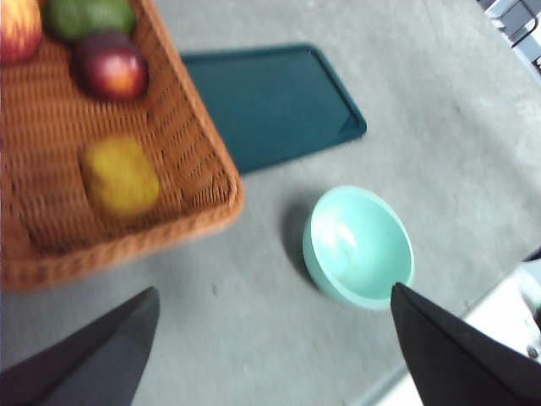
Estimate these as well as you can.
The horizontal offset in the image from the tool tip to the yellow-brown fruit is 124mm to the left.
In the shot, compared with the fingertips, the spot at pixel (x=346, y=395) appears lower.
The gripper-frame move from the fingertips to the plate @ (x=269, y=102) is 11mm to the left, 21mm up and 393mm forward.
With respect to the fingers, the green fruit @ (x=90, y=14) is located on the left.
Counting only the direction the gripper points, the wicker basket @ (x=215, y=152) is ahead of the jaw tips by 232mm.
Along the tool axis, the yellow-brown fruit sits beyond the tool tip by 185mm.
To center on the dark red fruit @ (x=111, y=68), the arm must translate left.
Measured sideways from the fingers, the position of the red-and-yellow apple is 215mm to the left.
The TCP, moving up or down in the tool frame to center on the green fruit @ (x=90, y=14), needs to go 109mm up.
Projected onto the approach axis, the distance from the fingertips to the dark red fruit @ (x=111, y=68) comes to 252mm.
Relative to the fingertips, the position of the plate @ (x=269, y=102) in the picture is higher.
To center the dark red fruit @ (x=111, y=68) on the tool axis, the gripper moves 146mm to the left and 63mm up.
